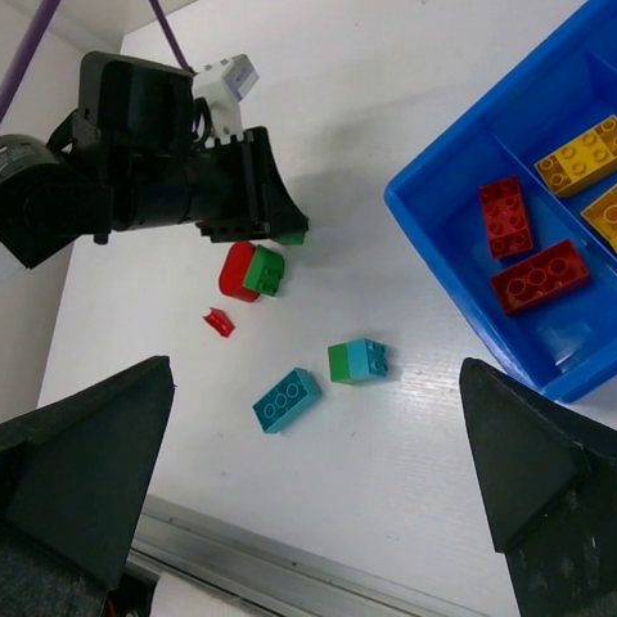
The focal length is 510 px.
With x increasing toward the image's left edge, which of the red lego seen at (555, 270) or the green brick seen at (266, 269) has the larger x?
[a] the green brick
[b] the red lego
a
Which half of a non-mirrored copy of this photo contains the part of the blue tray seen at (609, 58), left or right?
[a] right
[b] left
a
Which one, the red lego seen at (555, 270) or the green brick seen at (266, 269), is not the rightmost of the two?
[a] the green brick
[b] the red lego
a
To set a sponge in the same half of the image as the part of the blue tray seen at (609, 58), should the robot put it in the right or left half?
[a] left
[b] right
b
